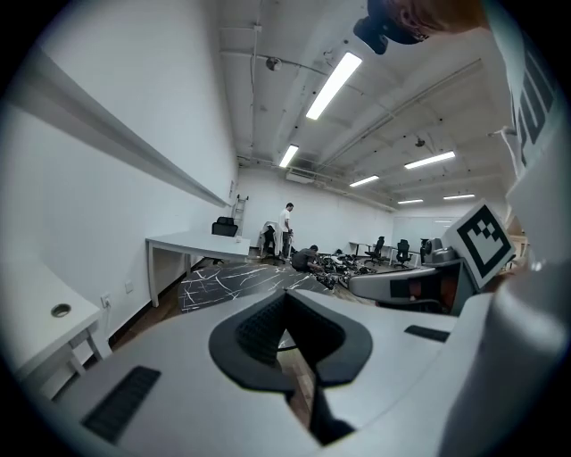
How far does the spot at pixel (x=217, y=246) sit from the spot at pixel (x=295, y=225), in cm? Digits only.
403.3
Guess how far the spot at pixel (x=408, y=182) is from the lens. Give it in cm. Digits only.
447.6
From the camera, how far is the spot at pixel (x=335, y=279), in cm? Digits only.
250.8
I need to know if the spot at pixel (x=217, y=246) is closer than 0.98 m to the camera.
no
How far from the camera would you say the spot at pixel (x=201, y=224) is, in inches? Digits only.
92.6
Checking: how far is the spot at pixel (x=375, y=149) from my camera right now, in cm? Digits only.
325.5
